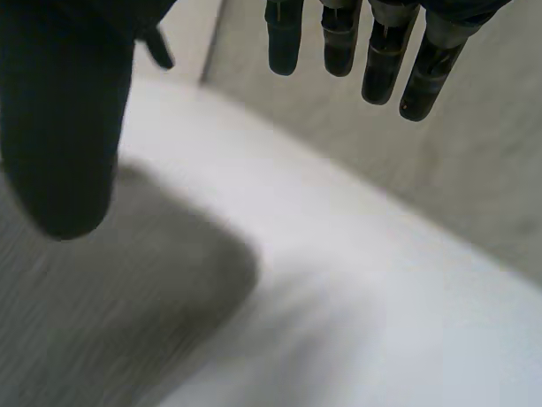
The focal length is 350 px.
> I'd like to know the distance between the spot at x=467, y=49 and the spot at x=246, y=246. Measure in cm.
49
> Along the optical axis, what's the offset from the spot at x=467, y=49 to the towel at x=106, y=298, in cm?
-32
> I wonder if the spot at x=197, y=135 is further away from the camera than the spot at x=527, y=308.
yes
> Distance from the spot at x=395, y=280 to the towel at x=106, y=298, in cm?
30
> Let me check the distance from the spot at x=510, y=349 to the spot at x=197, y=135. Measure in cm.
52
